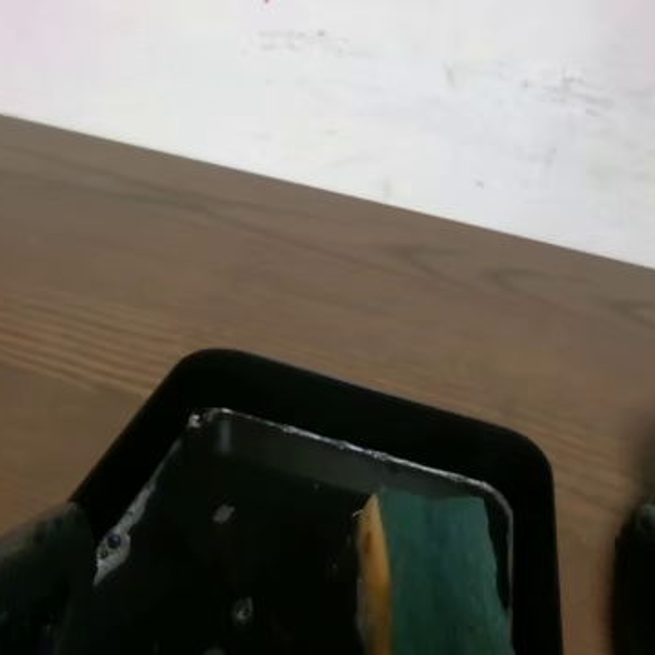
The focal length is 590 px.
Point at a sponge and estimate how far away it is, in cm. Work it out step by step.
Location: (432, 612)
Endpoints: (361, 571), (495, 571)
Size in pixels = 495 - 361 = 134 px
Actual size ~ 5.4 cm
Distance from the camera = focal length * actual size / size in pixels = 590 * 5.4 / 134 = 23.8 cm
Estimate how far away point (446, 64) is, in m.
0.51
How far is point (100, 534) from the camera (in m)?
0.24
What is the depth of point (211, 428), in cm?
30.7
